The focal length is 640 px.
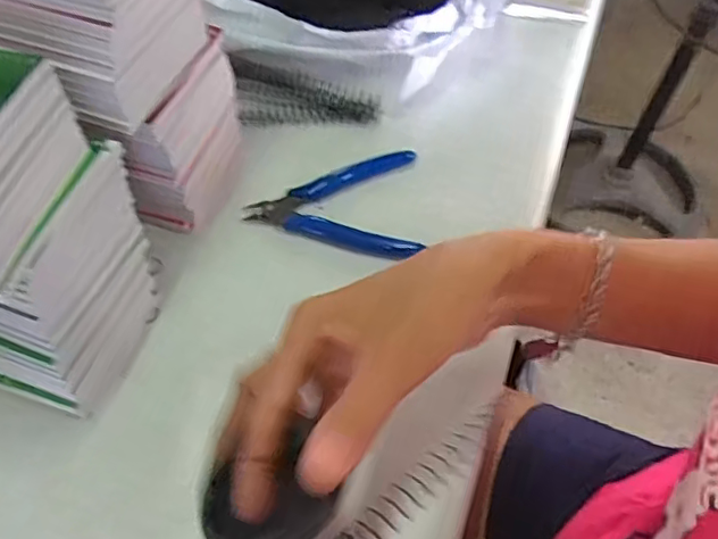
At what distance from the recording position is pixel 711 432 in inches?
10.11

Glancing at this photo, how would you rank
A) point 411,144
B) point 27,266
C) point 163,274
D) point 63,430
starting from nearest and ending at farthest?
point 27,266 < point 63,430 < point 163,274 < point 411,144

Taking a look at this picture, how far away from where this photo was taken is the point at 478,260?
0.279 meters

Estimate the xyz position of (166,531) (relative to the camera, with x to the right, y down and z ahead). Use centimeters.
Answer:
(-9.9, 13.4, 32.7)

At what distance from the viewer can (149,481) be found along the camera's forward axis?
342 millimetres

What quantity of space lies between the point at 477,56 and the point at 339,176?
0.530 ft

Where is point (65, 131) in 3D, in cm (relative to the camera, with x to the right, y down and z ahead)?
(-13.2, -6.2, 28.8)

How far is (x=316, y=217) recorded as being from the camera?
1.384 feet

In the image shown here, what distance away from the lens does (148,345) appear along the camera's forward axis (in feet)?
1.253

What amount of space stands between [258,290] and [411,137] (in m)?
0.163

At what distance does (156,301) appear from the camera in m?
0.394

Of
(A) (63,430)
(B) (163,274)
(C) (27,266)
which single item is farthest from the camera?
(B) (163,274)

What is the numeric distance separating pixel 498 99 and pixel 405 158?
0.309ft

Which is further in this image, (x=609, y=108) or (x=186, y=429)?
(x=609, y=108)

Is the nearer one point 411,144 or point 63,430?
point 63,430

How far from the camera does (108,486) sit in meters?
0.341

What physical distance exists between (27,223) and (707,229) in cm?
139.7

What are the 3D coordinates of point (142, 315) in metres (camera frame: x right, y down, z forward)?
(-0.131, 0.028, 0.388)

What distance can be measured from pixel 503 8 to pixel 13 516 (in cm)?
50.6

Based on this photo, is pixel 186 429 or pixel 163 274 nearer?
pixel 186 429

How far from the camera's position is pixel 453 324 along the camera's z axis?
26.6 cm

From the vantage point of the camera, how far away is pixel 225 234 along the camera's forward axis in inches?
16.68

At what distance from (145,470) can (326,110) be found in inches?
10.89
